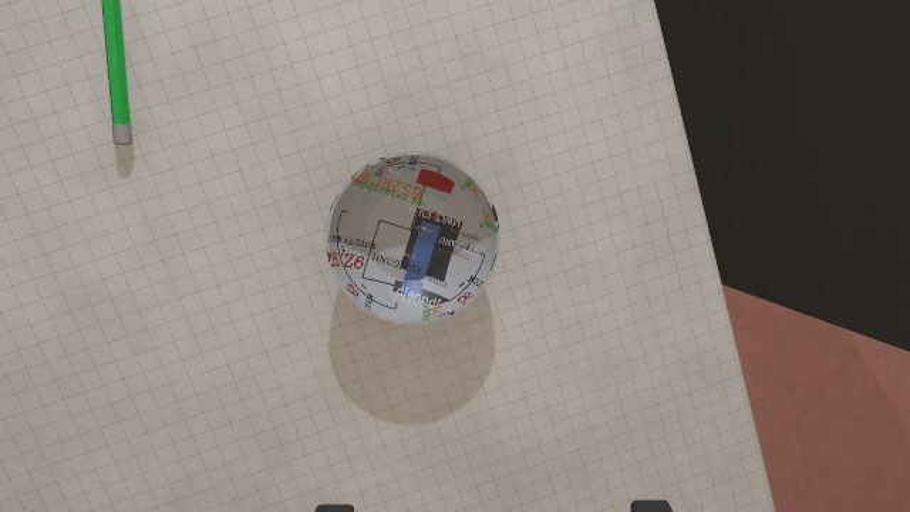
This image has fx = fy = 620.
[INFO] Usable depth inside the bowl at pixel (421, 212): 22 millimeters
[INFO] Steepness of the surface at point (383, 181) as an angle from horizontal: 43 deg
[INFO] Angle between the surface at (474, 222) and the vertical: 46 deg
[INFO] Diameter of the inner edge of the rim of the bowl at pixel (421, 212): 88 millimeters
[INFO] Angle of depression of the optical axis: 79 deg
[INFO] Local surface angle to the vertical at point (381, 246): 90 deg
